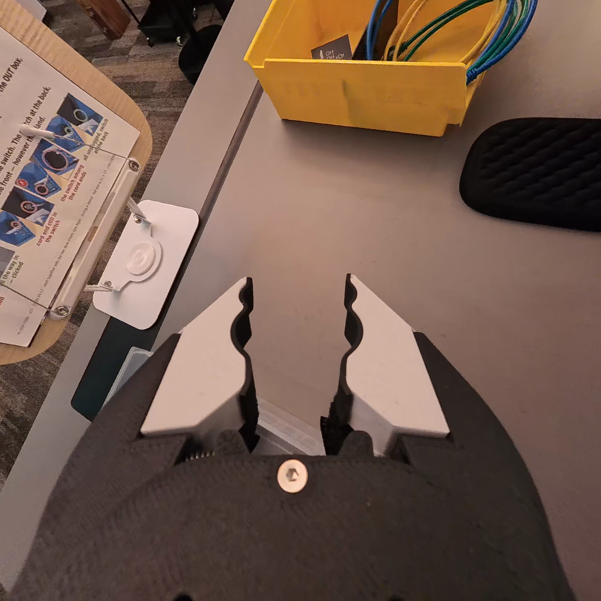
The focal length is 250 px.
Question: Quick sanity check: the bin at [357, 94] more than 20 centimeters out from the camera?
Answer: Yes

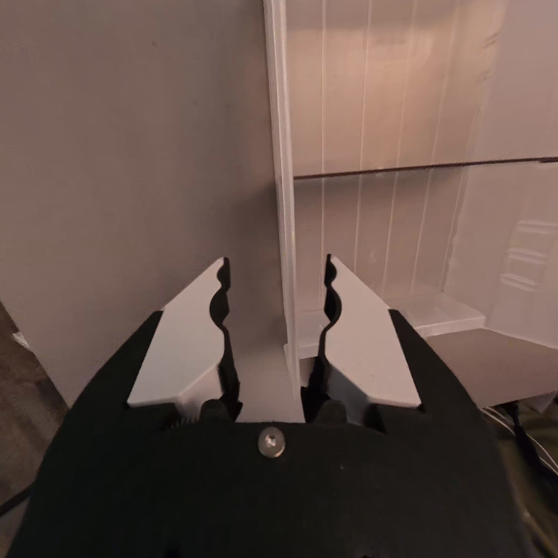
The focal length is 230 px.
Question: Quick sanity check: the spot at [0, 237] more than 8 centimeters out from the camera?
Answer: Yes

